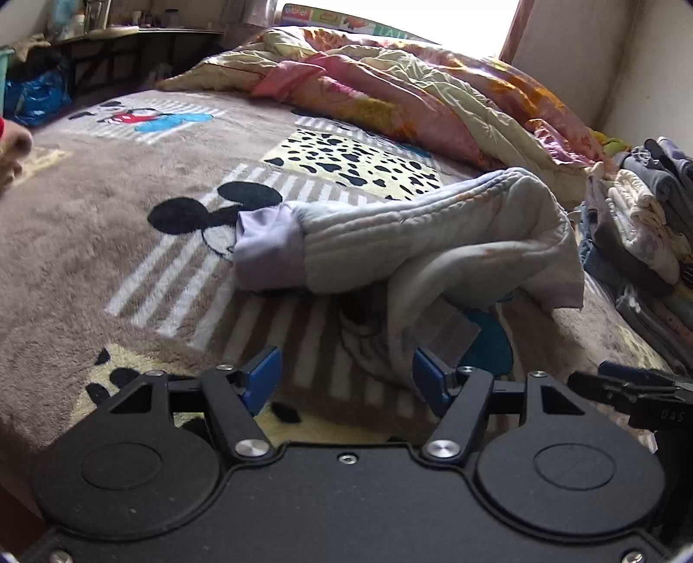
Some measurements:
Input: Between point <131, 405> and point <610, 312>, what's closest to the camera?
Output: Point <131, 405>
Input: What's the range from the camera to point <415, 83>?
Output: Approx. 75.1 cm
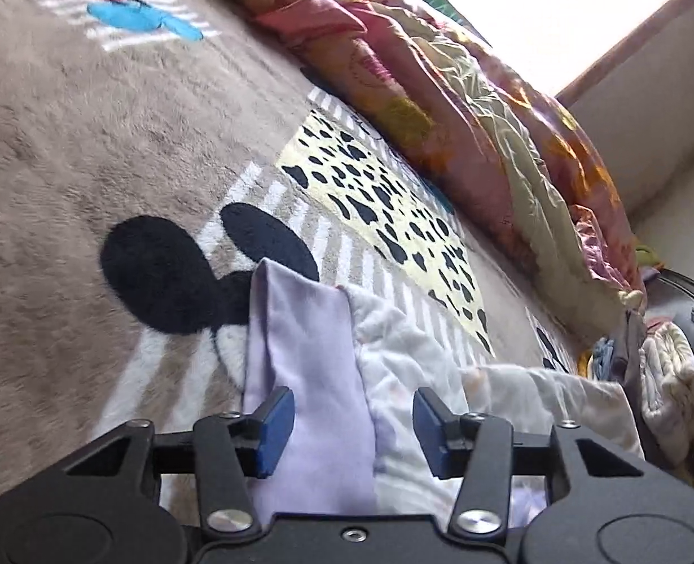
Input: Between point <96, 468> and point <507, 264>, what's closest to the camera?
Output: Point <96, 468>
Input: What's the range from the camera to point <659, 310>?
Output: Approx. 135.3 cm
